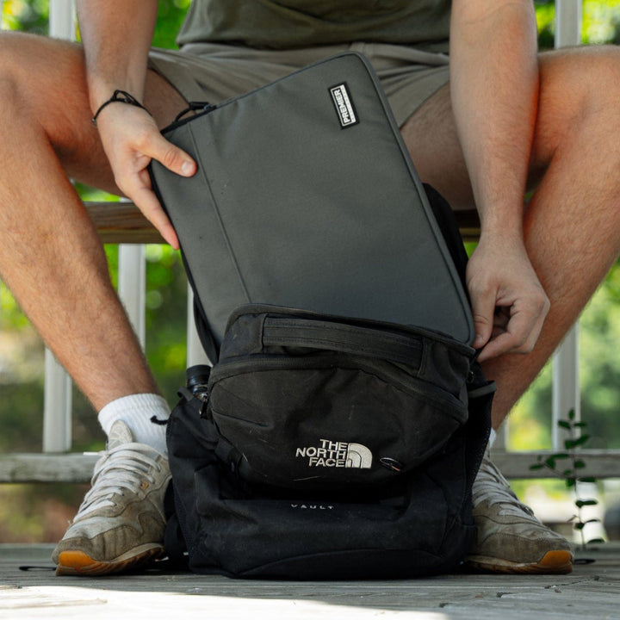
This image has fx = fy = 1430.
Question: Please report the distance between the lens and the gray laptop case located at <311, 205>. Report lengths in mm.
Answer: 1430 millimeters

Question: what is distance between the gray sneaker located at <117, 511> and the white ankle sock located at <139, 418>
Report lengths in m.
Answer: 0.158 meters

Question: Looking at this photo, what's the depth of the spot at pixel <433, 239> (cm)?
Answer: 140.9 centimeters

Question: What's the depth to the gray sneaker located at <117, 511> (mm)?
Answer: 1350 millimeters

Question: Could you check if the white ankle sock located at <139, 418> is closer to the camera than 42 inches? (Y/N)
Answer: N

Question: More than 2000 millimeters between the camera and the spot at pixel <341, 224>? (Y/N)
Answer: N

